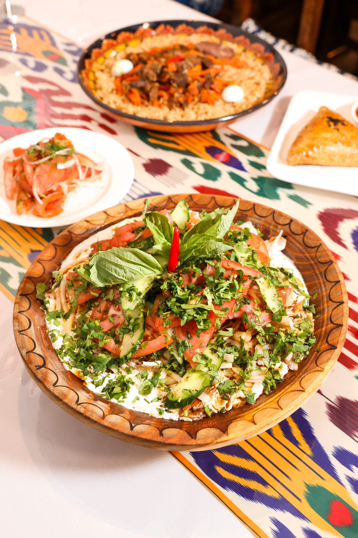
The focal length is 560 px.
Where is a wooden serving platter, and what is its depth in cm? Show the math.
Position in the image: (220, 423)
Opposite edges: (21, 355), (346, 315)
Span in pixels = √((346 − 21)² + (355 − 315)²) = 327 px
Real span ≈ 29.5 cm
Distance = focal length × real span ÷ span in pixels = 560 × 29.5 ÷ 327 = 50.5 cm
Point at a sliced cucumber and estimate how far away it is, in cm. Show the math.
Position in the image: (192, 383)
Opposite edges: (168, 408), (218, 356)
Span in pixels = √((218 − 168)² + (408 − 356)²) = 72 px
Real span ≈ 6.2 cm
Distance = focal length × real span ÷ span in pixels = 560 × 6.2 ÷ 72 = 48.2 cm
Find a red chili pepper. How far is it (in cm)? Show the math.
Position in the image: (174, 251)
Opposite edges: (171, 272), (176, 226)
Span in pixels = √((176 − 171)² + (272 − 226)²) = 46 px
Real span ≈ 4.3 cm
Distance = focal length × real span ÷ span in pixels = 560 × 4.3 ÷ 46 = 52.3 cm
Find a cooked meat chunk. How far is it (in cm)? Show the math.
Position in the image: (214, 49)
Opposite edges: (195, 45), (233, 54)
Span in pixels = √((233 − 195)² + (54 − 45)²) = 39 px
Real span ≈ 7.0 cm
Distance = focal length × real span ÷ span in pixels = 560 × 7.0 ÷ 39 = 100.5 cm
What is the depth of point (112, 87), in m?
0.93
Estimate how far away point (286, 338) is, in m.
0.52
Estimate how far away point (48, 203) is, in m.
0.71
